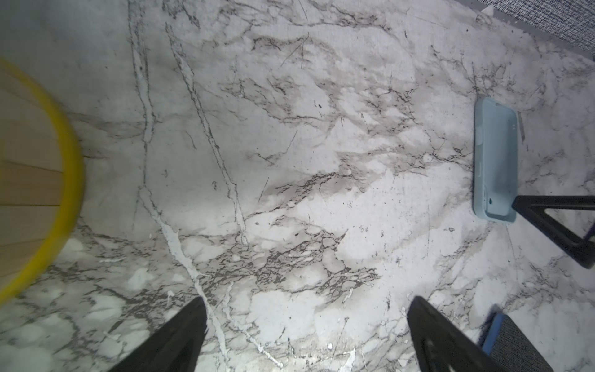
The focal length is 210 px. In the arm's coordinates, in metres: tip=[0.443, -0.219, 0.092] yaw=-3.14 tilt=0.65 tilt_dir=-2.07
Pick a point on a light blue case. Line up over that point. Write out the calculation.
Light blue case: pixel (496, 151)
Going straight down, the gripper lands at: (267, 266)
Offset right in the picture: about 0.309 m
Offset up in the picture: about 0.119 m
Picture right, in the arm's axes = (cos(yaw), sin(yaw)) = (cos(-3.14), sin(-3.14)) = (-1.000, -0.002)
Picture up, in the arm's axes = (-sin(yaw), cos(yaw)) = (0.002, -1.000)
Move = offset right * picture right + offset up * picture up = 0.309 * (-1.000, -0.002) + 0.119 * (0.002, -1.000) = (-0.309, -0.120) m
Target = tip + move = (0.443, -0.219) + (-0.309, -0.120) = (0.134, -0.339) m
Distance to move = sqrt((-0.309)^2 + (-0.120)^2) = 0.331 m
Lined up before the move (within 0.02 m)? 0.331 >= 0.02, so no
